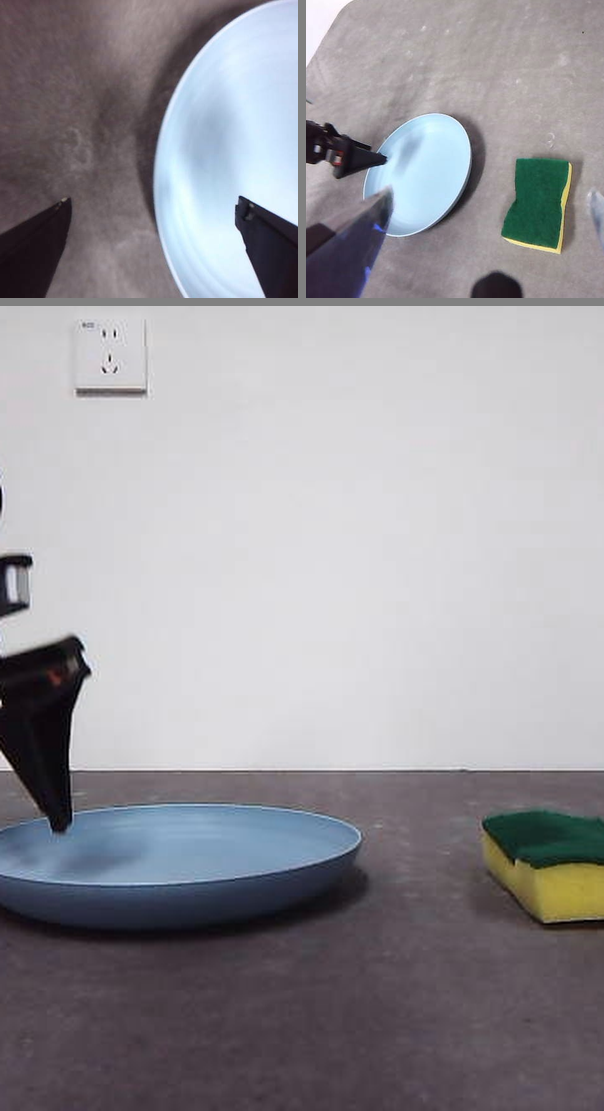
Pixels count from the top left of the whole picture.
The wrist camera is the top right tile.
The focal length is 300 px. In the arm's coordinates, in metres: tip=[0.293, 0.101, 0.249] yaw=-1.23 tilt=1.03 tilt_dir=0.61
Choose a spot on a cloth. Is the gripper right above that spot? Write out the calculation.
Cloth: pixel (539, 203)
Going straight down, the gripper lands at: (581, 281)
Gap right in the image ≈ -0.029 m
Gap up in the image ≈ 0.078 m
Image right, in the arm's axes = (cos(yaw), sin(yaw)) = (cos(-1.23), sin(-1.23)) = (0.334, -0.942)
Image up, in the arm's axes = (-sin(yaw), cos(yaw)) = (0.942, 0.334)
Move = gap right × image right + gap up × image up = -0.029 × (0.334, -0.942) + 0.078 × (0.942, 0.334) = (0.064, 0.053) m
Goal = tip + move = (0.293, 0.101) + (0.064, 0.053) = (0.357, 0.154) m
Length of the move = √(0.064² + 0.053²) = 0.083 m
Lined up (within 0.02 m)? 0.083 ≥ 0.02, so no
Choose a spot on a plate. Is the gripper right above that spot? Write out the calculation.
Plate: pixel (424, 169)
Going straight down, the gripper lands at: (581, 281)
Gap right in the image ≈ -0.217 m
Gap up in the image ≈ 0.174 m
Image right, in the arm's axes = (cos(yaw), sin(yaw)) = (cos(-1.23), sin(-1.23)) = (0.334, -0.942)
Image up, in the arm's axes = (-sin(yaw), cos(yaw)) = (0.942, 0.334)
Move = gap right × image right + gap up × image up = -0.217 × (0.334, -0.942) + 0.174 × (0.942, 0.334) = (0.091, 0.263) m
Goal = tip + move = (0.293, 0.101) + (0.091, 0.263) = (0.384, 0.364) m
Length of the move = √(0.091² + 0.263²) = 0.278 m
Lined up (within 0.02 m)? 0.278 ≥ 0.02, so no
